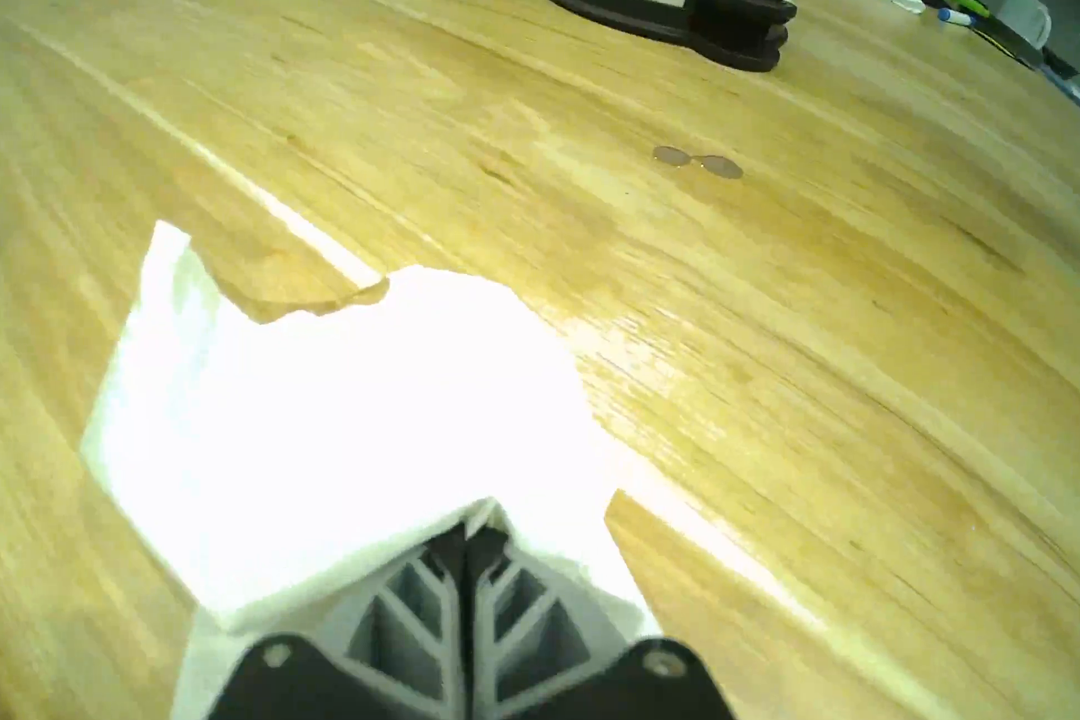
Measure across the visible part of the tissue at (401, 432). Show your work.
Physical span ≈ 11.8 cm
Opposite edges: (121, 509), (581, 383)
Span in pixels = sqrt((581 - 121)^2 + (509 - 383)^2) = 477 px
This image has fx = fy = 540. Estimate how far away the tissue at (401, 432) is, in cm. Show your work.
Depth = focal length * physical span / span in pixels = 540 * 11.8 / 477 = 13.4 cm
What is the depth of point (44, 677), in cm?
9.6
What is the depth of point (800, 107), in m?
0.267
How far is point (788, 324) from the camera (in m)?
0.168
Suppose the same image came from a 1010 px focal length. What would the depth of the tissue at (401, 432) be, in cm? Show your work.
Depth = focal length * physical span / span in pixels = 1010 * 11.8 / 477 = 25.0 cm
